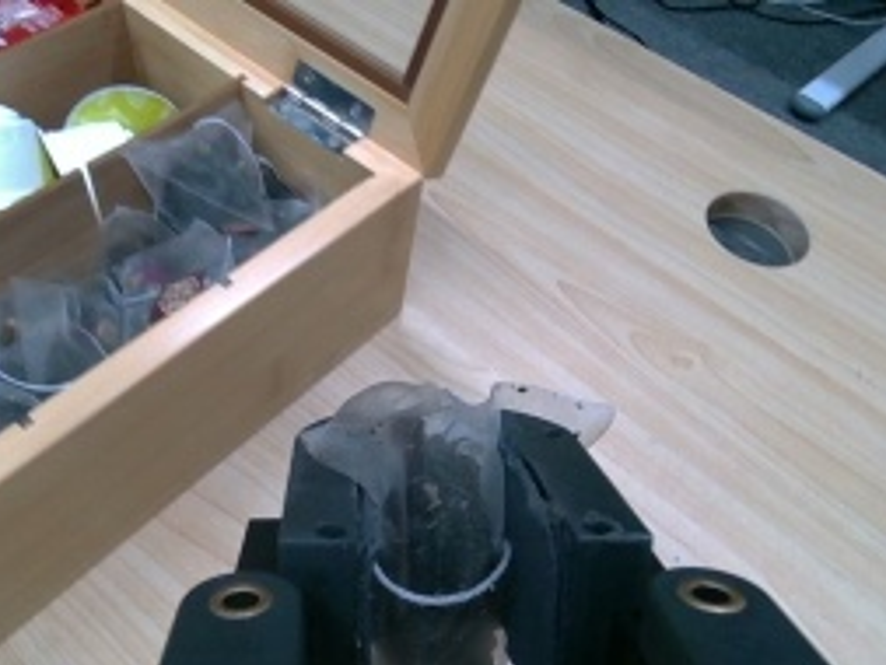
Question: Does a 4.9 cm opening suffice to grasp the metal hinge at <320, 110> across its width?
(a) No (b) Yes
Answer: b

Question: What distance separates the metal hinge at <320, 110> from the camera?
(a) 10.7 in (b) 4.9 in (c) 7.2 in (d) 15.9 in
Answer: a

